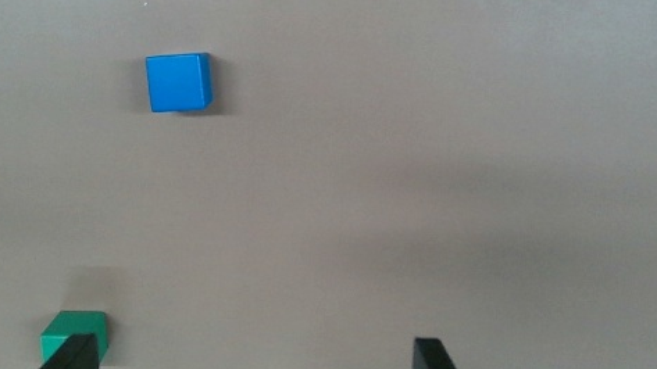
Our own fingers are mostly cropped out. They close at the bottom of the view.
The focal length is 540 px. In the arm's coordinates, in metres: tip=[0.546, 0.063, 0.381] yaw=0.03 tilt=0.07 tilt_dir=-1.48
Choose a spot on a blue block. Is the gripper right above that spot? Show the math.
Blue block: pixel (179, 85)
Going straight down, the gripper lands at: (280, 142)
Offset right in the image ≈ -0.089 m
Offset up in the image ≈ 0.062 m
Image right, in the arm's axes = (cos(yaw), sin(yaw)) = (cos(0.03), sin(0.03)) = (1.000, 0.030)
Image up, in the arm's axes = (-sin(yaw), cos(yaw)) = (-0.030, 1.000)
Move = offset right × image right + offset up × image up = -0.089 × (1.000, 0.030) + 0.062 × (-0.030, 1.000) = (-0.091, 0.059) m
New position = tip + move = (0.546, 0.063) + (-0.091, 0.059) = (0.455, 0.122) m
Distance to move = √((-0.091)² + 0.059²) = 0.108 m
Lined up (within 0.02 m)? 0.108 ≥ 0.02, so no
